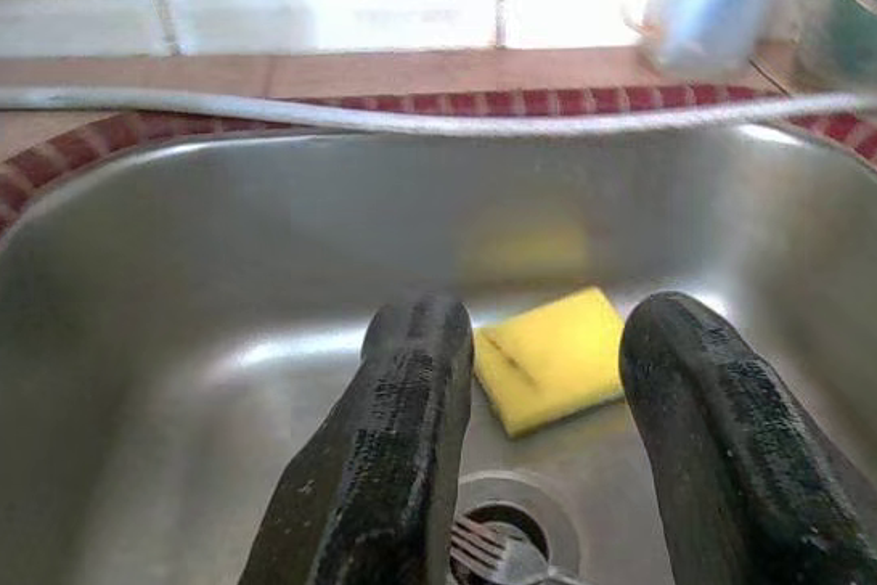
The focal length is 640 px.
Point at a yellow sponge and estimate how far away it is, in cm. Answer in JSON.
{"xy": [548, 360], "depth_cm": 37.5}
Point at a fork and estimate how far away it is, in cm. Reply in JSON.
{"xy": [493, 556], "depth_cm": 31.9}
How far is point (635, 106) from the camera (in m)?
0.346
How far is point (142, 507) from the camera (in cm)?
31.0
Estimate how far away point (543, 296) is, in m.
0.409
